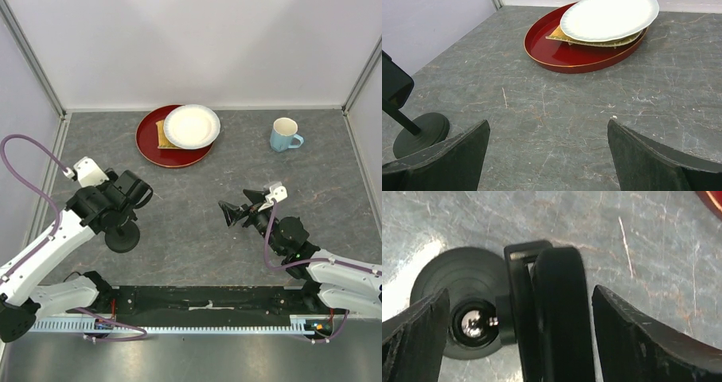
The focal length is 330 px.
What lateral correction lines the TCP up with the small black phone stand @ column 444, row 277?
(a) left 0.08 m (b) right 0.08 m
a
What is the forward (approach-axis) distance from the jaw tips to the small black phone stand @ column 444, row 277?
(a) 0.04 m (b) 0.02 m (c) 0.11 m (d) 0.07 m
c
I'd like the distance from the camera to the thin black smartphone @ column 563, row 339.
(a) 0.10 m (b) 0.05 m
a
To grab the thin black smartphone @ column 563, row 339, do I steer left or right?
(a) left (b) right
b
